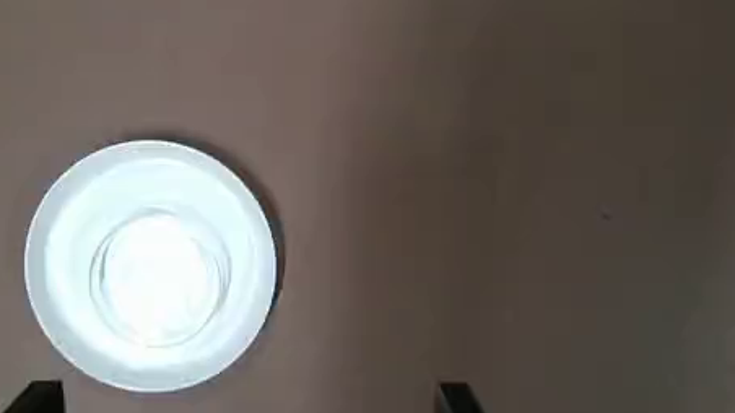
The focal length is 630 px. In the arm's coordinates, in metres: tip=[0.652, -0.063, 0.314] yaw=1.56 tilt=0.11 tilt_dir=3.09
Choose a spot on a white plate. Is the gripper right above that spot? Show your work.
White plate: at (152, 259)
Where the gripper would land: (282, 247)
Error right in the image: about -0.097 m
Error up in the image: about -0.008 m
Image right, in the arm's axes = (cos(yaw), sin(yaw)) = (cos(1.56), sin(1.56)) = (0.011, 1.000)
Image up, in the arm's axes = (-sin(yaw), cos(yaw)) = (-1.000, 0.011)
Move = error right * image right + error up * image up = -0.097 * (0.011, 1.000) + (-0.008) * (-1.000, 0.011) = (0.007, -0.097) m
Goal = tip + move = (0.652, -0.063) + (0.007, -0.097) = (0.659, -0.160) m
Length of the move = sqrt(0.007^2 + (-0.097)^2) = 0.097 m
Lined up (within 0.02 m)? 0.097 >= 0.02, so no
